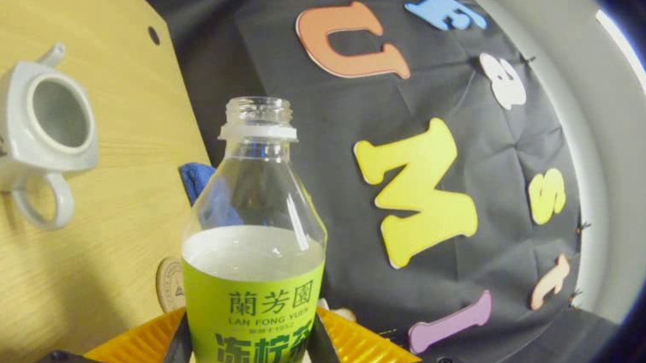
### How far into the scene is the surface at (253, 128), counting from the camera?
Roughly 9.7 cm.

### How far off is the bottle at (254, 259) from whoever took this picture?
Roughly 8.7 cm.

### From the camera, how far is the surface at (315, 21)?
Roughly 70.0 cm.

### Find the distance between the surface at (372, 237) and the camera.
Roughly 66.4 cm.

